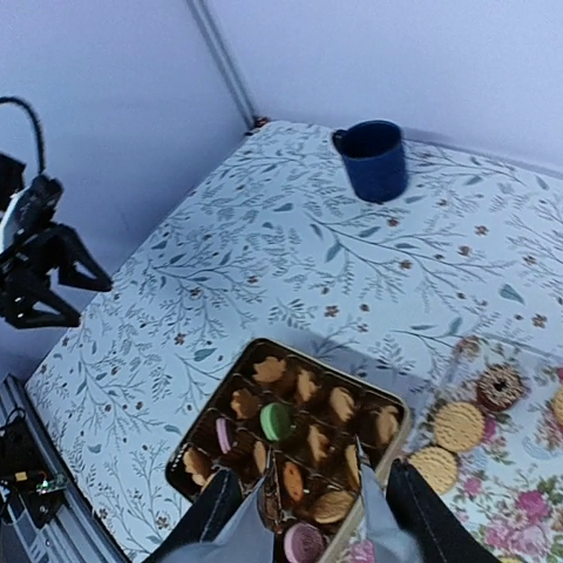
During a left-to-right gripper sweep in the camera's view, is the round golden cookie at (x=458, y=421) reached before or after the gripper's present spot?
after
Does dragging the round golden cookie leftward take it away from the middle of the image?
no
